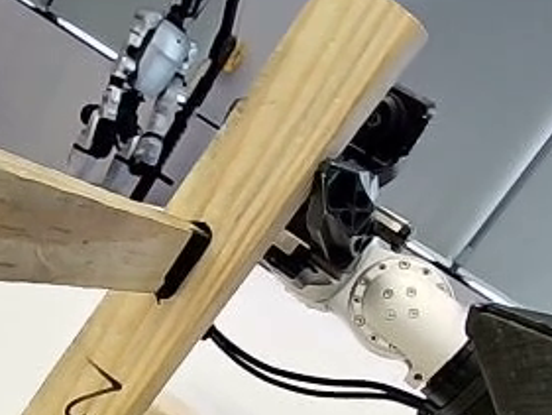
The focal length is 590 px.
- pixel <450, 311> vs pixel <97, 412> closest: Pixel <97, 412>
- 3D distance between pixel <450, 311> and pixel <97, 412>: 222 mm
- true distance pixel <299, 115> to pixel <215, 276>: 62 mm
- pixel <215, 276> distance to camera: 206 mm
